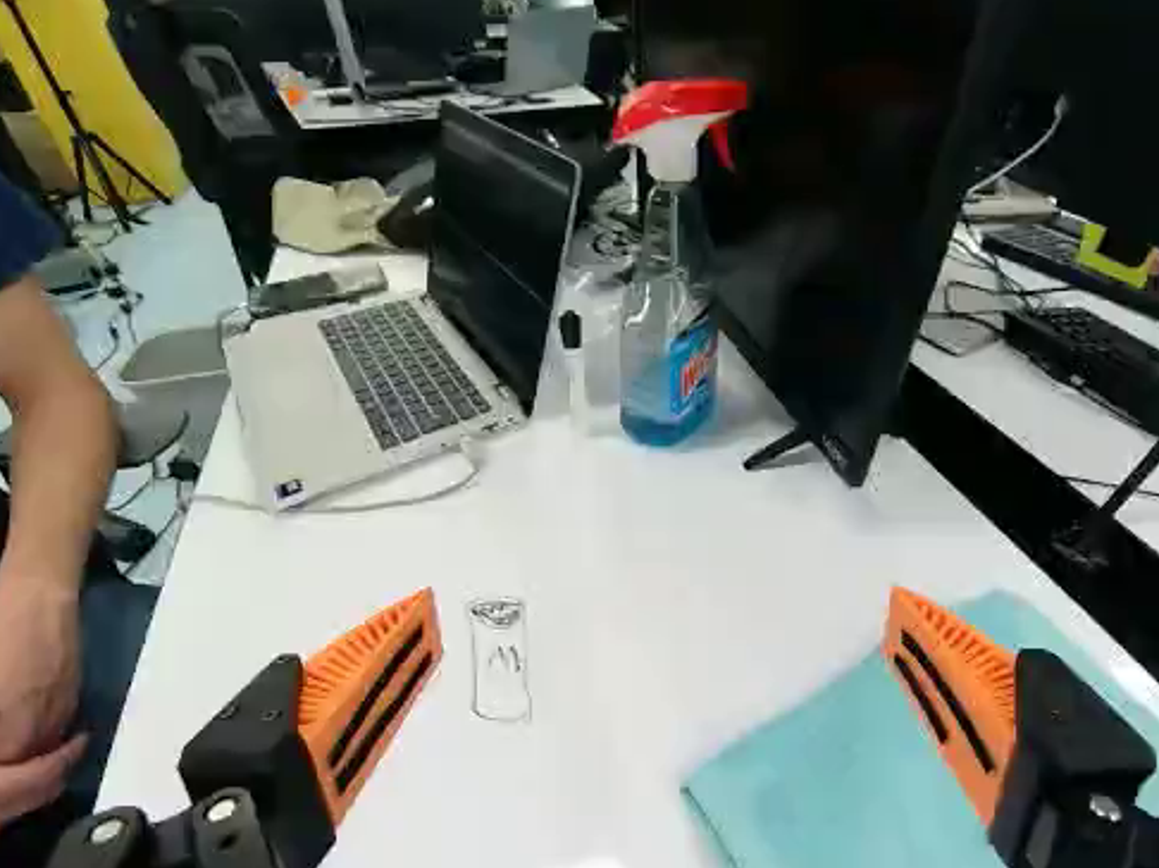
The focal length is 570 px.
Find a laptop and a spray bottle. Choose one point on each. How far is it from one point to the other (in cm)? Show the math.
Laptop: at (358, 392), depth ≈ 55.2 cm
Spray bottle: at (666, 118), depth ≈ 36.0 cm
Difference across the image ≈ 32.9 cm
Depth difference = 55.2 - 36.0 = 19.2 cm
Distance = sqrt(difference across the image^2 + depth difference^2) = sqrt(32.9^2 + 19.2^2) = 38.1 cm
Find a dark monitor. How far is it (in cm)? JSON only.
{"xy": [857, 1], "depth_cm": 30.3}
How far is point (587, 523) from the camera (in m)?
0.444
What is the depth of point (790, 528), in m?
0.440
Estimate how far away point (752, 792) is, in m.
0.295
